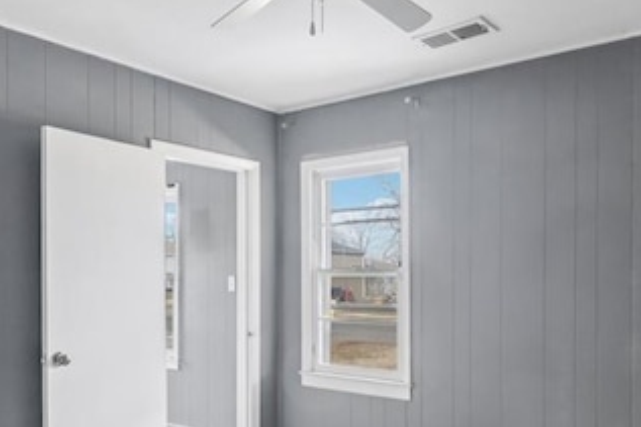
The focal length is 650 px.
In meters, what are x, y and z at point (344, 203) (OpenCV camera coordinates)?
(0.17, -0.06, 4.46)

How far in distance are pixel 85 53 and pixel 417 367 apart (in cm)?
259

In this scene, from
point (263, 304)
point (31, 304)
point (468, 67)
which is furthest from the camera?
point (263, 304)

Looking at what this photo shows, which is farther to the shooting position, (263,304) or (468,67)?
(263,304)

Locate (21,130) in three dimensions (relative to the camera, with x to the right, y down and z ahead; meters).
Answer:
(-1.48, -0.40, 3.24)

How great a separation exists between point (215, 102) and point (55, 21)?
1274mm

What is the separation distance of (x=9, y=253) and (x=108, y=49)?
1204 millimetres

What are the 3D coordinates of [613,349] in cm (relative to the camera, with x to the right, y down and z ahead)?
(147, 68, 319)

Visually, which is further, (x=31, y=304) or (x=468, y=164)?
(x=468, y=164)

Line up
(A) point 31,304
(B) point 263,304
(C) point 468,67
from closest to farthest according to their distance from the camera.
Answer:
1. (A) point 31,304
2. (C) point 468,67
3. (B) point 263,304

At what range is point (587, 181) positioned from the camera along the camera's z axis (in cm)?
335

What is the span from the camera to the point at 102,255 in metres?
3.38

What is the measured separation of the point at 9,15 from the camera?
122 inches

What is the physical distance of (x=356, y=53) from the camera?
3.56 meters

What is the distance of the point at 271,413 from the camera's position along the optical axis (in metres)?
4.52

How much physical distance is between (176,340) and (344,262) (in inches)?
64.4

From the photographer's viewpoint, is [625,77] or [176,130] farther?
[176,130]

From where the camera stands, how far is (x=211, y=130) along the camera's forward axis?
4.23 meters

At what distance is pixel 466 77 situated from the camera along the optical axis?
3841mm

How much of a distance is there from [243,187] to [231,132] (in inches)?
15.6

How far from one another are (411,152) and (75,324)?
2.18m

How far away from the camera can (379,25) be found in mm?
3173

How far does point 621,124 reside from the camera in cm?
328
